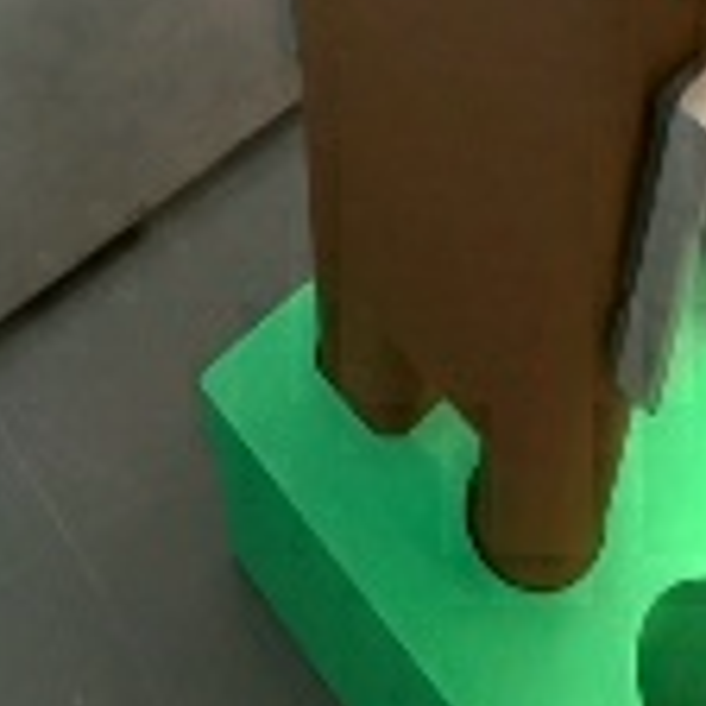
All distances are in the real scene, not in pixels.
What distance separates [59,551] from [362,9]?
0.145m

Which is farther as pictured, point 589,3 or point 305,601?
point 305,601

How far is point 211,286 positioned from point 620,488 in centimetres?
14.0

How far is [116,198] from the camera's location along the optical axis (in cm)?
28.7

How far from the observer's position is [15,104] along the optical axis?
275mm

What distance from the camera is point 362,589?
0.173 meters

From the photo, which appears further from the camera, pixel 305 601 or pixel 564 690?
pixel 305 601

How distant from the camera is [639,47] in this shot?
0.104m

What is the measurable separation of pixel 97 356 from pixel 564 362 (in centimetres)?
16.6

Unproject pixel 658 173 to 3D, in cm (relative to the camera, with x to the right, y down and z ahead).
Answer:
(3.5, -1.5, 11.1)

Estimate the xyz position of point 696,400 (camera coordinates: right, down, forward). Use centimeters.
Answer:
(6.8, 0.7, 19.0)

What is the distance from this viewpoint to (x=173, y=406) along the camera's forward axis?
10.32 inches

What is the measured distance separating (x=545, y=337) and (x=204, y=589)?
12.3 centimetres

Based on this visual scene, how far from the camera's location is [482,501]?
0.559 feet

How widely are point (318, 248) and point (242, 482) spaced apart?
0.044 meters

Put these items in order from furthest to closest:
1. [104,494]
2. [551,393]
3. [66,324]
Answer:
[66,324] → [104,494] → [551,393]

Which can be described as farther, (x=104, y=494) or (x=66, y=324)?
(x=66, y=324)

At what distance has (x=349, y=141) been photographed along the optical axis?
6.12 inches

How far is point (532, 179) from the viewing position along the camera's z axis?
4.88 inches

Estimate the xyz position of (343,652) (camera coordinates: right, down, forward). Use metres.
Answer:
(-0.002, 0.044, 0.196)

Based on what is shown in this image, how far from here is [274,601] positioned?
8.77 inches

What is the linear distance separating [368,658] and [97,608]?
3.07 inches

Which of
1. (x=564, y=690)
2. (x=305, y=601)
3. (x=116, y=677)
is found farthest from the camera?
(x=116, y=677)
